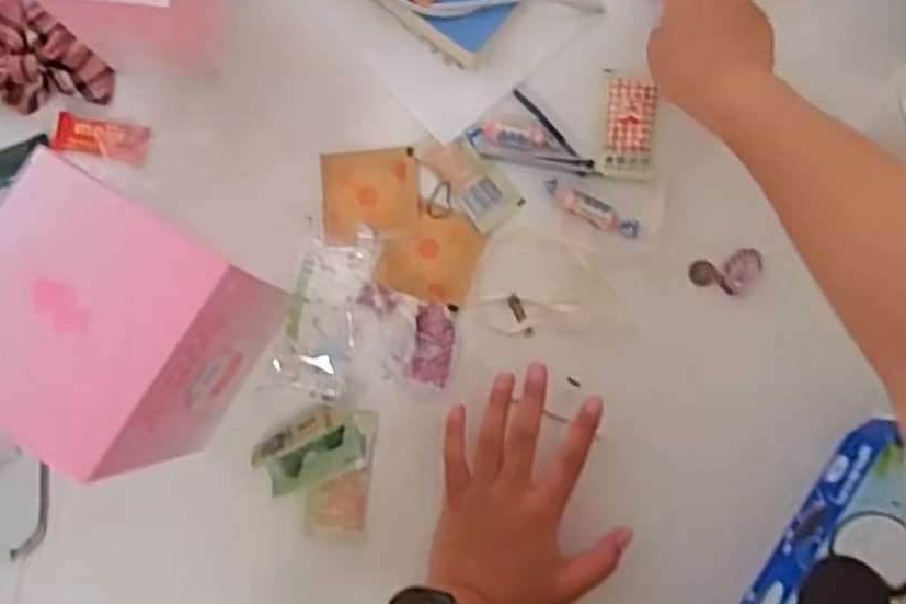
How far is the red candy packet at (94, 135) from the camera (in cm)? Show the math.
Opposite edges: (53, 130), (149, 147)
True span ≈ 6.9 cm
Apparent span = √((149 − 53)² + (147 − 130)²) = 97 px
Focal length ≈ 800 px
Depth = focal length × true span / apparent span = 800 × 6.9 / 97 = 56.9 cm
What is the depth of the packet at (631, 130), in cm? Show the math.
Opposite edges: (632, 73), (624, 177)
True span ≈ 7.3 cm
Apparent span = √((632 − 624)² + (177 − 73)²) = 104 px
Depth = focal length × true span / apparent span = 800 × 7.3 / 104 = 56.2 cm
